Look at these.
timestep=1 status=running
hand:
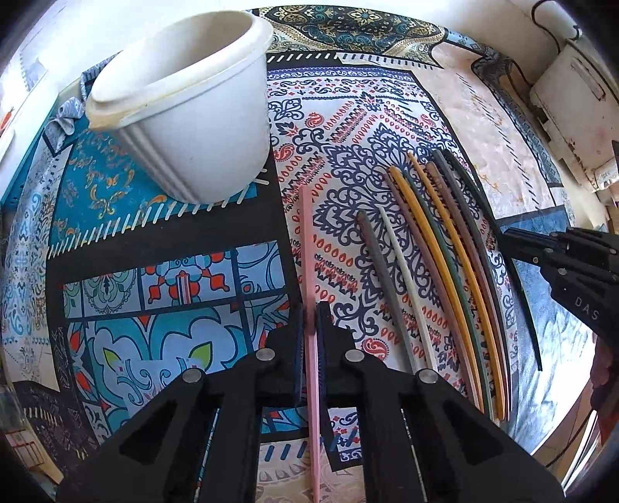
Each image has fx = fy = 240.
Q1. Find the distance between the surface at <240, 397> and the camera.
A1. approximately 0.055 m

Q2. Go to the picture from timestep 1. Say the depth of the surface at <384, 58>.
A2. approximately 0.206 m

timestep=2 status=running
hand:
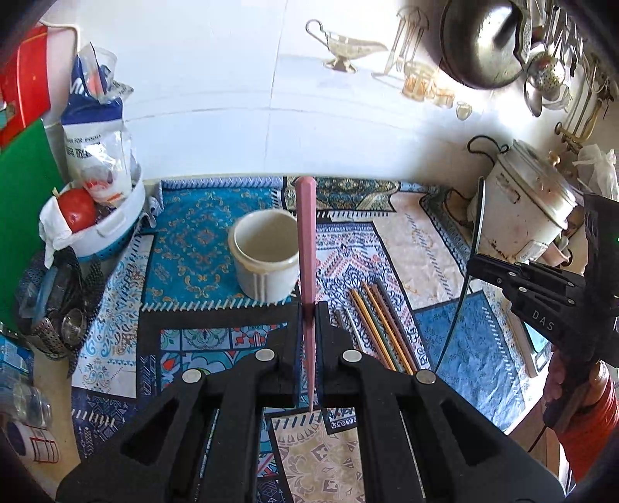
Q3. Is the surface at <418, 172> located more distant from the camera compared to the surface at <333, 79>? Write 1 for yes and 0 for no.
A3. 1

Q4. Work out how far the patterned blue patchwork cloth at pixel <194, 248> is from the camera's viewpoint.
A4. approximately 0.346 m

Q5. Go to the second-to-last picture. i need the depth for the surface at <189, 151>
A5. approximately 0.089 m

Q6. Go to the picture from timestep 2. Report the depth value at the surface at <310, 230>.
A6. approximately 0.096 m

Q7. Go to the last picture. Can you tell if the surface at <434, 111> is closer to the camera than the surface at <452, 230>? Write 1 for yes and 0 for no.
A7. 1

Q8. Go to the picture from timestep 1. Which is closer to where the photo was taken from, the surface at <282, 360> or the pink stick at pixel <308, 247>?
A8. the surface at <282, 360>

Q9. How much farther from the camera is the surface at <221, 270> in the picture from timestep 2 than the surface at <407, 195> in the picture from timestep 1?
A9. 0.184 m

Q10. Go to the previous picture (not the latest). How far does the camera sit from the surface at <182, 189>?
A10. approximately 0.117 m

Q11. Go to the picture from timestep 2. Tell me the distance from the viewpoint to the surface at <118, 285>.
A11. approximately 0.276 m

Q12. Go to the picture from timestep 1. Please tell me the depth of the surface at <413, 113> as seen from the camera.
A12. approximately 0.180 m

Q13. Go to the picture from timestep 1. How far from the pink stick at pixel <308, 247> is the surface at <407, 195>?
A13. approximately 0.077 m

